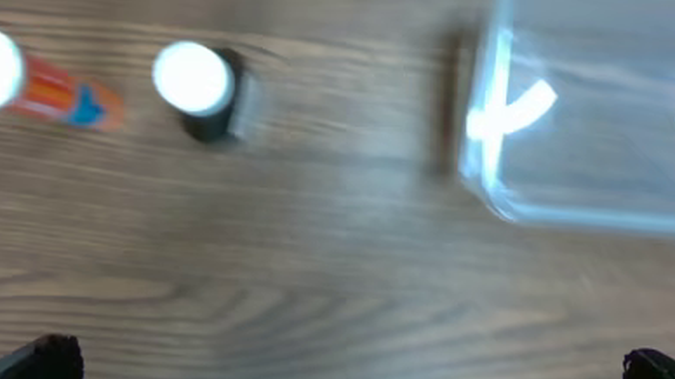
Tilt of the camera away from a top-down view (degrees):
2°
